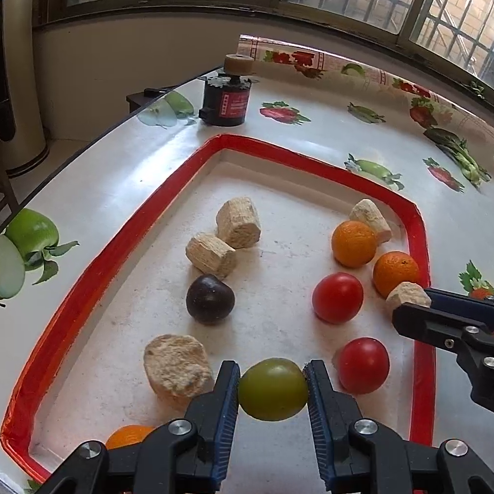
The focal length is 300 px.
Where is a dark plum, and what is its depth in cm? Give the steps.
Pixel: (209, 298)
Endpoints: (189, 286), (228, 315)
Size in the image = √((228 - 189)² + (315 - 286)²) = 49 px
Actual size ≈ 2.7 cm
Depth = focal length × actual size / size in the image = 300 × 2.7 / 49 = 16.5 cm
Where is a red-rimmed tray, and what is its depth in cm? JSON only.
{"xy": [100, 269], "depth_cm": 15.6}
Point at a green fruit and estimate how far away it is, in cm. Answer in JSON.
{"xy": [273, 389], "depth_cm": 10.8}
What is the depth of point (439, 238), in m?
0.29
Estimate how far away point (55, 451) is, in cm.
11.2
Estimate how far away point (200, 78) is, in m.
0.38
